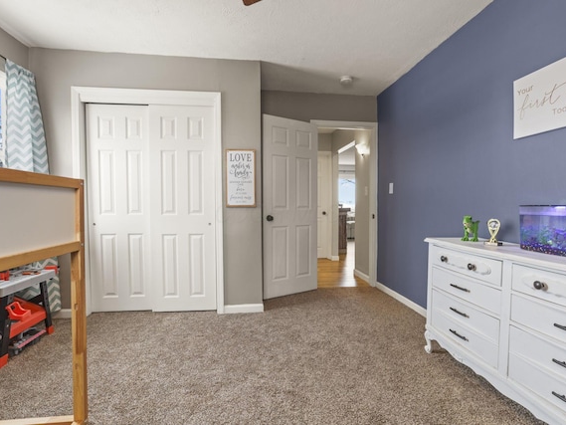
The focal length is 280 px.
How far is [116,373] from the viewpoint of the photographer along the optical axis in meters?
1.75

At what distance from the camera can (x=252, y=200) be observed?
276 cm

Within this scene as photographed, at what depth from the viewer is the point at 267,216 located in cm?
315

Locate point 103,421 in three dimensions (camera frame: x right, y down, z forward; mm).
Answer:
(-879, 1024, 1363)

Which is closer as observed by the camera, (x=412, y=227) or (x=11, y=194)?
(x=11, y=194)

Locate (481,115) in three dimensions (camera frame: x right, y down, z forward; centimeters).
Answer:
(144, -70, 207)

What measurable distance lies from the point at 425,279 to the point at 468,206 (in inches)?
32.7

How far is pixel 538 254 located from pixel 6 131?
3727 mm

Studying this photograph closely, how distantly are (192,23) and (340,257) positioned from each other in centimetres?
460

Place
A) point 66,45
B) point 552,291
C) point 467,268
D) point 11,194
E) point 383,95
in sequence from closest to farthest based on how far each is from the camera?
1. point 11,194
2. point 552,291
3. point 467,268
4. point 66,45
5. point 383,95

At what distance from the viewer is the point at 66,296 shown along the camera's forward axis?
264 centimetres

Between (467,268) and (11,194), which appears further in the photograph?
(467,268)

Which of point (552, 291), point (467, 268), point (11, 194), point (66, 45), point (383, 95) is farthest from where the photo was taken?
point (383, 95)

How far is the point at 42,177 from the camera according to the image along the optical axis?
1.02 m

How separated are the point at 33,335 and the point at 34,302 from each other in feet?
1.05

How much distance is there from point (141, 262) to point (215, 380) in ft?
5.12

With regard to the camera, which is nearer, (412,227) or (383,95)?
(412,227)

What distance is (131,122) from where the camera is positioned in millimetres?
2689

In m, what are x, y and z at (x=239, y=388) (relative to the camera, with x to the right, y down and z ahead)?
(-0.25, 1.01, 1.62)

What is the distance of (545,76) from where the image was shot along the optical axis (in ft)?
5.27

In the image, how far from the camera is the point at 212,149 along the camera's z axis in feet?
9.02

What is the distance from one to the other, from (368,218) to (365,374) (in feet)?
7.82

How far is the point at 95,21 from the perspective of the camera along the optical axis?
6.94 ft
